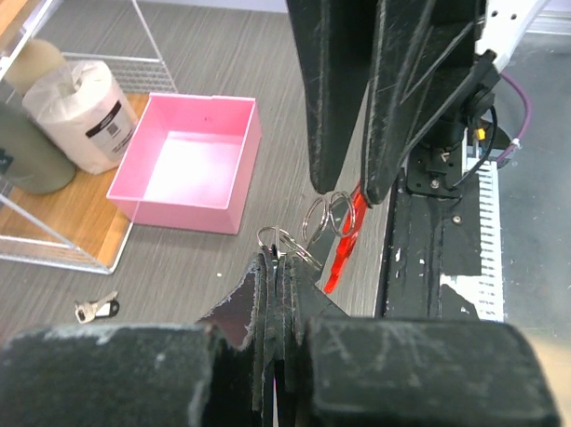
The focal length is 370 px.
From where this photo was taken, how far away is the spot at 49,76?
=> 0.459 m.
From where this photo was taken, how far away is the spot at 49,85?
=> 0.450 m.
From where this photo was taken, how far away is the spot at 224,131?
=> 0.541 m.
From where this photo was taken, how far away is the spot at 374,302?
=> 0.420 m.
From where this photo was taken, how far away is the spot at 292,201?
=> 0.491 m.
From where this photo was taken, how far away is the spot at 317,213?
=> 0.479 m.
